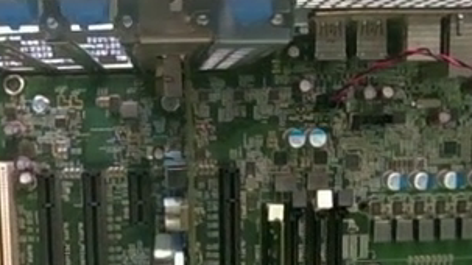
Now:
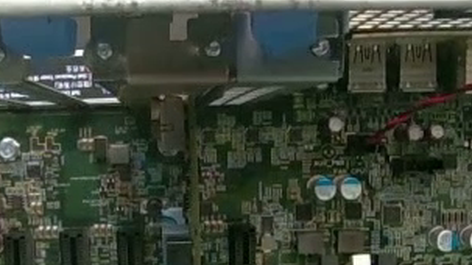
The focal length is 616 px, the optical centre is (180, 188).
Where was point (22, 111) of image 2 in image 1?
[51, 74]
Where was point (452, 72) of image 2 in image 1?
[399, 44]
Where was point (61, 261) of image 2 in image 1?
[83, 195]
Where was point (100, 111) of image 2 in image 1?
[114, 74]
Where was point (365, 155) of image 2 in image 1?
[330, 111]
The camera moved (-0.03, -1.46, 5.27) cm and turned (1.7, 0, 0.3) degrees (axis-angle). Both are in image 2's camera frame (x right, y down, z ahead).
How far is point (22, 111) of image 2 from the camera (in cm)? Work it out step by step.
In image 1: (51, 74)
Lens distortion: small
Without the rotation = (51, 74) rotated by (-1.7, 0, -0.3) degrees = (51, 93)
Shift in x = 51 - 22 = 29 px
Pixels from centre = 51 - 180 = -129 px
Depth = (focal length × move right - pixels from centre × move ahead) / shift = (616 × (-0.03) - (-129) × 5.27) / 29 = (-18.48 - (-679.83)) / 29 = 661.35 / 29 = 22.8 cm
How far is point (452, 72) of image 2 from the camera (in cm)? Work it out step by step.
In image 1: (399, 44)
Lens distortion: small
Without the rotation = (399, 44) rotated by (-1.7, 0, -0.3) degrees = (397, 62)
Shift in x = 397 - 452 = -55 px
Pixels from centre = 397 - 180 = 217 px
Depth = (focal length × move right - pixels from centre × move ahead) / shift = (616 × (-0.03) - 217 × 5.27) / (-55) = (-18.48 - 1143.59) / (-55) = -1162.07 / (-55) = 21.1 cm
